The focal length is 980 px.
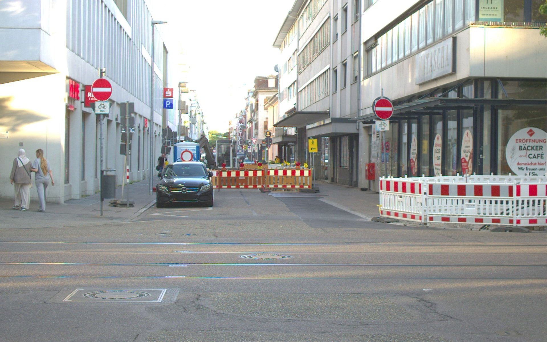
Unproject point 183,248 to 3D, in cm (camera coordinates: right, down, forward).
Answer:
(-154, 140, 1714)

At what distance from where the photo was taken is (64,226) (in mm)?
22552

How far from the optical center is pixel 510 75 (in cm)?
2608

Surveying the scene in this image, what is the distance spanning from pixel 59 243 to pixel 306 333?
987 centimetres

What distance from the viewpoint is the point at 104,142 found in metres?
36.5

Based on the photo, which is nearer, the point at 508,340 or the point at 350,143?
the point at 508,340

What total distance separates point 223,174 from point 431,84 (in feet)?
52.9

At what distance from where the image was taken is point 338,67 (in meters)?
58.3

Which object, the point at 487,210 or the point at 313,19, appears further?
the point at 313,19

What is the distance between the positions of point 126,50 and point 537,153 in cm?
2353

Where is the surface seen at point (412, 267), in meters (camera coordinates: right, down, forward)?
(2.07, 1.45, 14.32)

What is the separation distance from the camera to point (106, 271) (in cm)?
1343

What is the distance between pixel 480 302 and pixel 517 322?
52.6 inches

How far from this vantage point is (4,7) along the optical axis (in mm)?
25121

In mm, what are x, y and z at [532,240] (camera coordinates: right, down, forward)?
(5240, 1465, 19607)

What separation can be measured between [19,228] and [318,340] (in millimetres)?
14631

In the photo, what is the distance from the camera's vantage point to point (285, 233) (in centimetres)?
2085

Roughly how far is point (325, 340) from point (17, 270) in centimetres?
640

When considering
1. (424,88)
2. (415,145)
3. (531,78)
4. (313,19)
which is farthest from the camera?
(313,19)

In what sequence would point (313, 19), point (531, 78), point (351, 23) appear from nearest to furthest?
point (531, 78) < point (351, 23) < point (313, 19)

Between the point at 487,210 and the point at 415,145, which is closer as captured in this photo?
the point at 487,210

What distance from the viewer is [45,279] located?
40.8 feet

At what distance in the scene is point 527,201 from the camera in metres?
21.3
